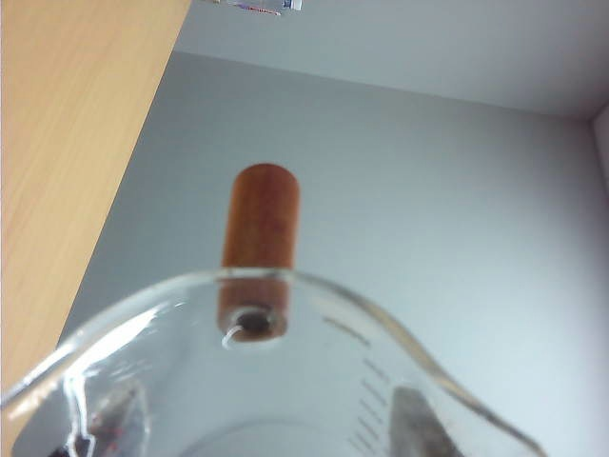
pixel column 539, row 269 camera distance: 6.2 ft.
direct distance pixel column 539, row 269–pixel column 200, row 33: 6.6 ft.
pixel column 229, row 22 depth (from camera): 7.2 ft.
